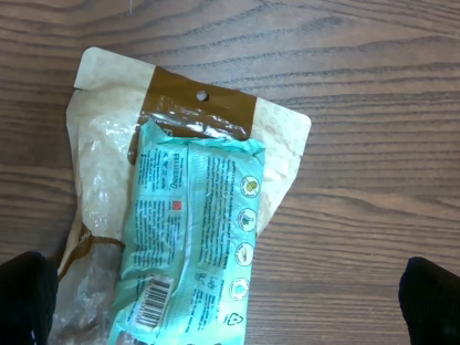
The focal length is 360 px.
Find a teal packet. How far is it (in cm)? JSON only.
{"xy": [179, 305], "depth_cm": 19.7}
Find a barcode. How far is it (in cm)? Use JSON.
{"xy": [149, 315], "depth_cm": 19.3}
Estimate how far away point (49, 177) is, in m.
0.227
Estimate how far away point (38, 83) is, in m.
0.218
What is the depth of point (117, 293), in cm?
19.5
